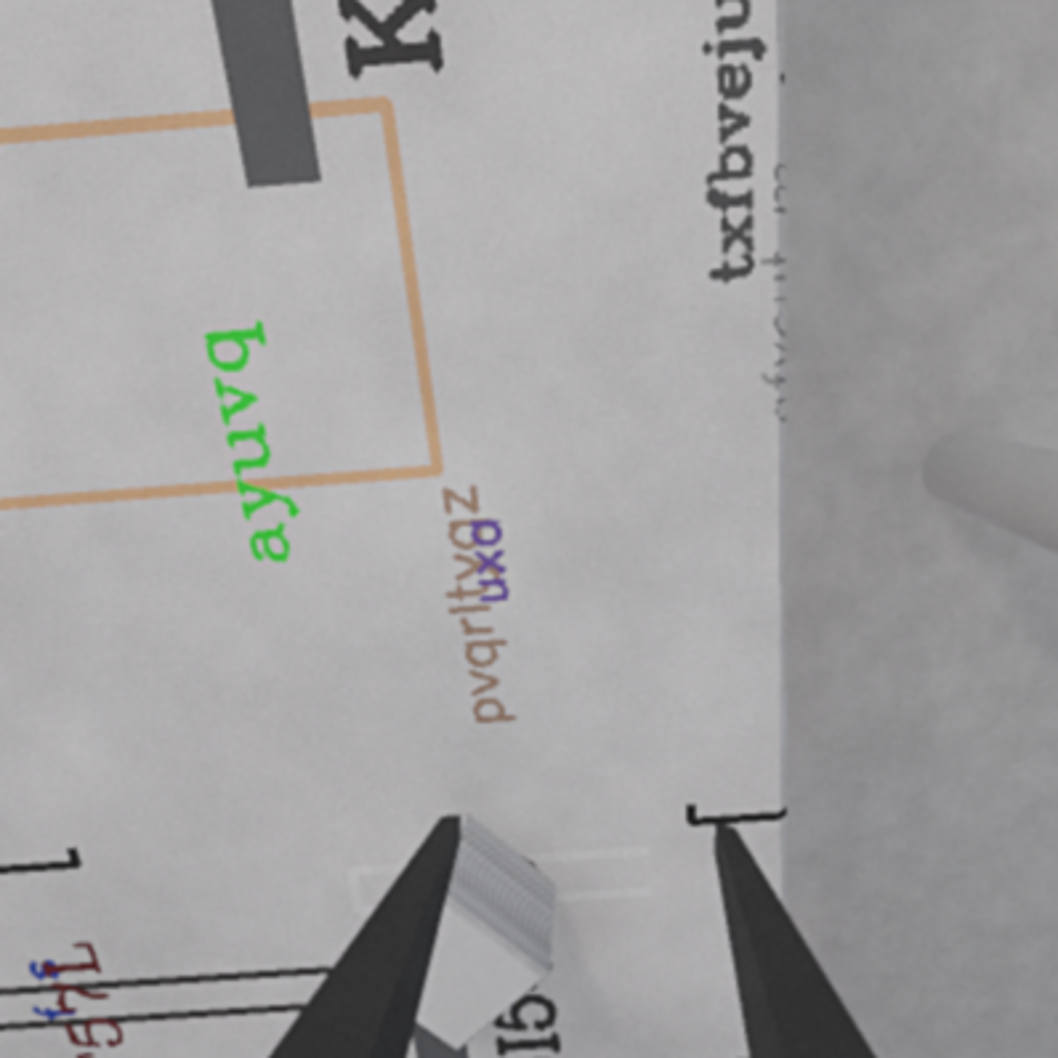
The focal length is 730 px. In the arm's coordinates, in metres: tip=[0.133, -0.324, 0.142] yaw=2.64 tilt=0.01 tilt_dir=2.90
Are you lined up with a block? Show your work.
Block: pixel (487, 937)
Where the gripper would land: (589, 684)
Gap right in the image ≈ -0.021 m
Gap up in the image ≈ -0.046 m
Image right, in the arm's axes = (cos(yaw), sin(yaw)) = (cos(2.64), sin(2.64)) = (-0.877, 0.481)
Image up, in the arm's axes = (-sin(yaw), cos(yaw)) = (-0.481, -0.877)
Move = gap right · image right + gap up · image up = -0.021 · (-0.877, 0.481) + (-0.046) · (-0.481, -0.877) = (0.041, 0.030) m
Target = tip + move = (0.133, -0.324) + (0.041, 0.030) = (0.174, -0.294) m
Distance to move = √(0.041² + 0.030²) = 0.051 m
Lined up (within 0.02 m)? 0.051 ≥ 0.02, so no
